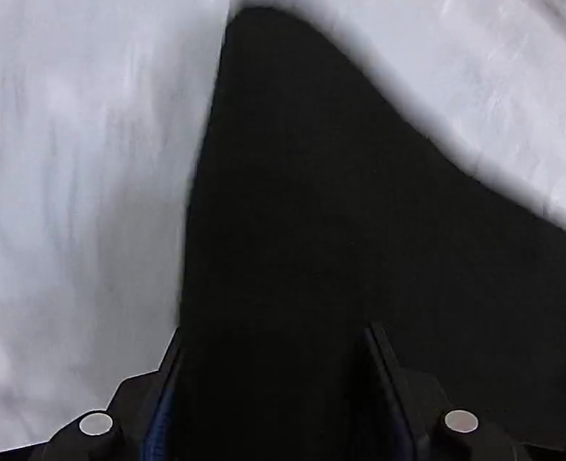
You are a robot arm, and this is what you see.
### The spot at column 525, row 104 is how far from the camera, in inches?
around 18.9 inches

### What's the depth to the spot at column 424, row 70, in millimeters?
around 355 millimeters

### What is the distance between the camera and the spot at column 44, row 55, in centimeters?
around 17.5 centimeters

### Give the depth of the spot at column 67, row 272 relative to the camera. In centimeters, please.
around 14.8 centimeters

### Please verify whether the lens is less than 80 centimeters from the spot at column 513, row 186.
yes

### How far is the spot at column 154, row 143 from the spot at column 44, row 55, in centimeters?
around 7.1 centimeters

